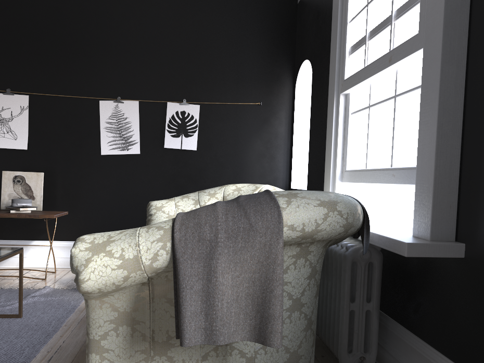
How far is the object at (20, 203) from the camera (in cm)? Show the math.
Edge pixels: (5, 206), (32, 204)
Actual size ≈ 29.1 cm
Size in the image = sqrt((32 - 5)^2 + (206 - 204)^2) = 27 px
Focal length ≈ 460 px
Distance from the camera = focal length * actual size / size in the image = 460 * 29.1 / 27 = 495.8 cm
